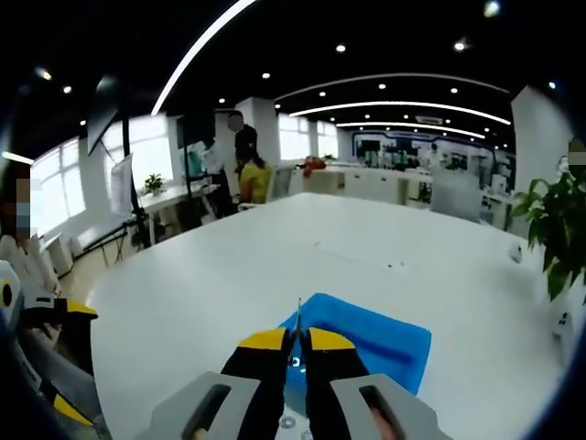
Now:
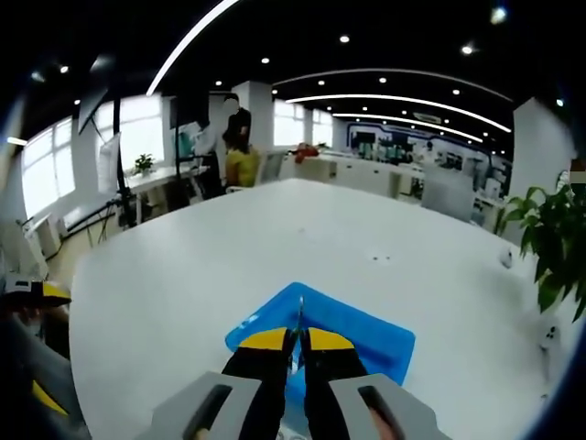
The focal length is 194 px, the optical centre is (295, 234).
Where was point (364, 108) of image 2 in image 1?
[367, 116]
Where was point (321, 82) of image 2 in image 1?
[323, 94]
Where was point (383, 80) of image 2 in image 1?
[382, 86]
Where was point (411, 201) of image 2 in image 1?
[420, 206]
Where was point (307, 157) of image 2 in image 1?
[314, 170]
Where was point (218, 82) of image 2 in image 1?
[221, 100]
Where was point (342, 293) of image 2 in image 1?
[361, 300]
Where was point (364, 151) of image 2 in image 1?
[371, 159]
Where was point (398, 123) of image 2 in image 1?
[401, 128]
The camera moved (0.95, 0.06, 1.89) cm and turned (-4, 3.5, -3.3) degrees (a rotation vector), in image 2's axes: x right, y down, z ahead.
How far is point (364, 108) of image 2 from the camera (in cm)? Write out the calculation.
Match in image 1: (367, 116)
Lens distortion: too large to triangulate
Estimated depth: about 450.2 cm
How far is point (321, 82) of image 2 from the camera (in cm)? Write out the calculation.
Match in image 1: (323, 94)
Lens distortion: too large to triangulate
Estimated depth: about 331.5 cm
